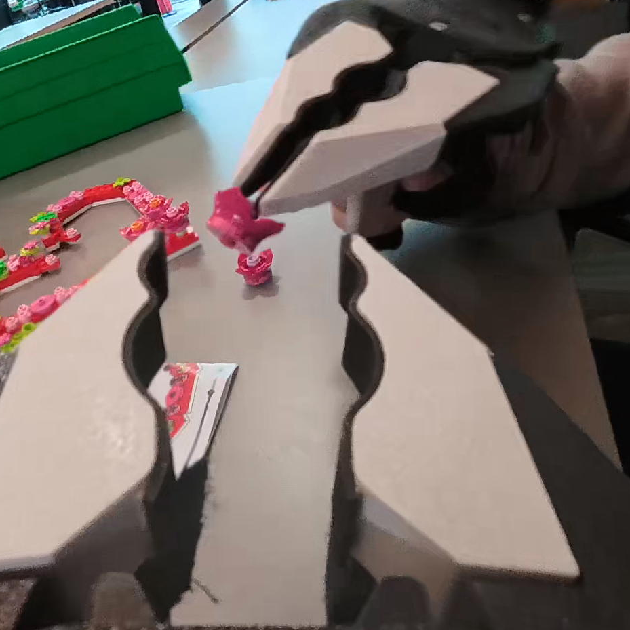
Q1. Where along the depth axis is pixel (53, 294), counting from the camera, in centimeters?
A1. 33.9 cm, roughly.

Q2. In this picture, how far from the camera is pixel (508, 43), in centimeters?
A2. Pixel (508, 43) sits about 20.7 cm away.

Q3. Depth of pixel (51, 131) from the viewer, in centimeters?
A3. I'd estimate 55.1 cm.

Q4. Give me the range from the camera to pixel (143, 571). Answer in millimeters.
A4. 182 mm from the camera.

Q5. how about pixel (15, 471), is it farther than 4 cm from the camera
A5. Yes

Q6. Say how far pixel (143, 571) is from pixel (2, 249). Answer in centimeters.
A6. ~30.9 cm

